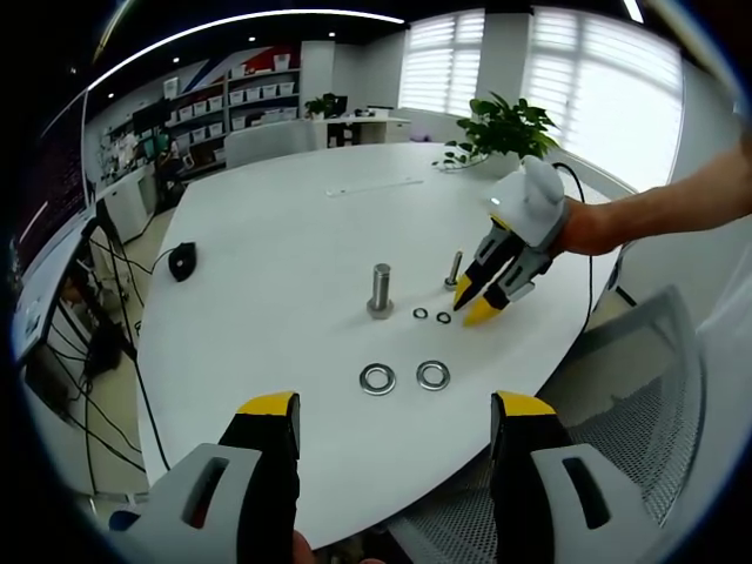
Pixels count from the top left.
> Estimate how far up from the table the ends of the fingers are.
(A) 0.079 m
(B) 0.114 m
B
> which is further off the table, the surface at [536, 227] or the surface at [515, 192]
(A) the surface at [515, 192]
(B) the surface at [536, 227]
A
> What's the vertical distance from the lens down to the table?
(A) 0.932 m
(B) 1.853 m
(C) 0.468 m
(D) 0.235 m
D
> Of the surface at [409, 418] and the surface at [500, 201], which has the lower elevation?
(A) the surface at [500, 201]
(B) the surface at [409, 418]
B
